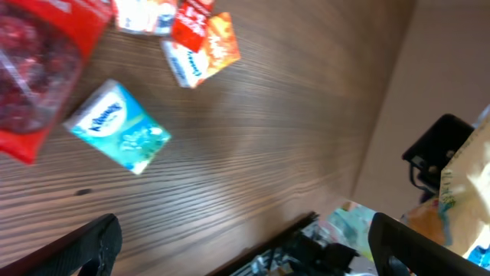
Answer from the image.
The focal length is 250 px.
A gripper sweeps horizontally across the image from the right edge to the left edge. Which does it pass first, the red packet at (31,69) or the teal tissue pack at (119,126)?
Answer:
the teal tissue pack
Which way would a fan aimed from the teal tissue pack at (119,126) at the red packet at (31,69) push the air, right or left as seen by the camera?
Answer:
left
